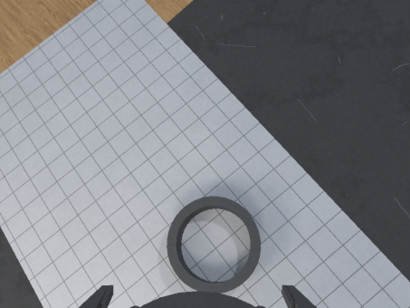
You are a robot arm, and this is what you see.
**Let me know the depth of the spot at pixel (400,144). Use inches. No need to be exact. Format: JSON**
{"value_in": 16}

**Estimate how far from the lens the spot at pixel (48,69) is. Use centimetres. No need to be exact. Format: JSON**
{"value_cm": 50}

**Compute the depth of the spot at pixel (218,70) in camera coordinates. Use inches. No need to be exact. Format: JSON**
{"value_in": 18}

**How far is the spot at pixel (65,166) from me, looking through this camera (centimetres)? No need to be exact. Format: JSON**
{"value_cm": 45}

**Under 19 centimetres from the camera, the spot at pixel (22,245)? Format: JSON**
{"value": false}

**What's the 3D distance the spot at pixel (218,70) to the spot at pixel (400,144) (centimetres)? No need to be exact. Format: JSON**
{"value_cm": 22}

